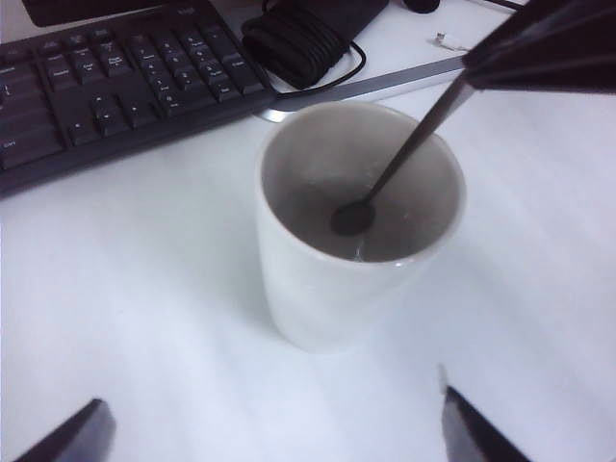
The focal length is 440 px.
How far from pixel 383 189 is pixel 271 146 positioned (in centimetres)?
7.2

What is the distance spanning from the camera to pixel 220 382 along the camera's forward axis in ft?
0.802

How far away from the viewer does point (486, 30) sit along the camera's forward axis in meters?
0.449

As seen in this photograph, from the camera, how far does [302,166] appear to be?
8.26 inches

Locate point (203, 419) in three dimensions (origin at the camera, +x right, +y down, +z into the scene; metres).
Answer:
(-0.060, 0.100, 0.234)

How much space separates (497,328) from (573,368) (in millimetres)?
49

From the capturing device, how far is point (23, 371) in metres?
0.237

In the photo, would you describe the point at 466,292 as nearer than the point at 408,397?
No

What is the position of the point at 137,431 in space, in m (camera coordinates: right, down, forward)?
(-0.093, 0.103, 0.228)

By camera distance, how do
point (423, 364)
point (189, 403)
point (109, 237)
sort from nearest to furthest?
point (189, 403), point (423, 364), point (109, 237)

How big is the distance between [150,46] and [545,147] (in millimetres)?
332

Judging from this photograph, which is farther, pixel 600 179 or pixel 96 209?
pixel 600 179

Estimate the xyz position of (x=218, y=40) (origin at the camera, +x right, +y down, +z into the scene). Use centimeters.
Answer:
(-7.9, -15.5, 35.6)

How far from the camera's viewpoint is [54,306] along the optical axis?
0.257m

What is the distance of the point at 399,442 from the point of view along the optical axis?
0.237 m

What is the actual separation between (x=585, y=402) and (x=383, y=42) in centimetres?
33.9

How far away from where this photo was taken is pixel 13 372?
0.774 feet

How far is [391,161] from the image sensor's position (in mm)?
208

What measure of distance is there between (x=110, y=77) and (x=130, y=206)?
0.104 m

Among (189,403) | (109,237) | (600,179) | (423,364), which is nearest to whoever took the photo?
(189,403)

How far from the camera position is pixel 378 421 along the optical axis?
9.53 inches

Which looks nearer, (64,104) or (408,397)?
(408,397)

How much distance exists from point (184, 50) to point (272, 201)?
0.216 m
